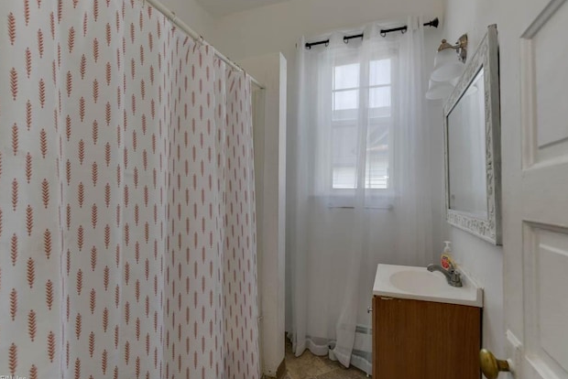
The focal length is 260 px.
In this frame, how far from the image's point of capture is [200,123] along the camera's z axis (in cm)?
110

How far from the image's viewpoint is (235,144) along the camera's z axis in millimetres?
1438

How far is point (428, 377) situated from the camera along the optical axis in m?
1.03

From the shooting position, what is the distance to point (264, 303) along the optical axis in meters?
1.64

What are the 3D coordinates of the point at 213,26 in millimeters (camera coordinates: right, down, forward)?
(-636, -1469, 2301)

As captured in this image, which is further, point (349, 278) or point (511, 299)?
point (349, 278)

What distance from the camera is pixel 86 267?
660 millimetres

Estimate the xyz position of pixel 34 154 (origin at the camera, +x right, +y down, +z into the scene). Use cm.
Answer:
(-50, -7, 52)

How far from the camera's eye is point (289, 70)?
2.06 m

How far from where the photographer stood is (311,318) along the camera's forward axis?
1885 mm

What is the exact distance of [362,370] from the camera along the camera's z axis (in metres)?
1.69

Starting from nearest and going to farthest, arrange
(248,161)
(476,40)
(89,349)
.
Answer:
(89,349), (476,40), (248,161)

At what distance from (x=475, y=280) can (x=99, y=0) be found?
1.60 m

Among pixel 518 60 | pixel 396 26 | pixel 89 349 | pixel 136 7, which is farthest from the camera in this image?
pixel 396 26

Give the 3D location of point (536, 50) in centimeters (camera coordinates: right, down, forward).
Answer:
(42, -23, 42)

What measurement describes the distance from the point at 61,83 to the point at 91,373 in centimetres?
73

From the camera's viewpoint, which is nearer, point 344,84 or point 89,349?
point 89,349

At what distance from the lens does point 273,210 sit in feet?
5.34

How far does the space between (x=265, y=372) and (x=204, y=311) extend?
0.85 meters

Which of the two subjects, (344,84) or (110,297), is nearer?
(110,297)

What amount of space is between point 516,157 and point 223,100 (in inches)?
43.8

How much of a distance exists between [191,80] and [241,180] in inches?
21.9

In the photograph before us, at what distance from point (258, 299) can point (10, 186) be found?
1400mm
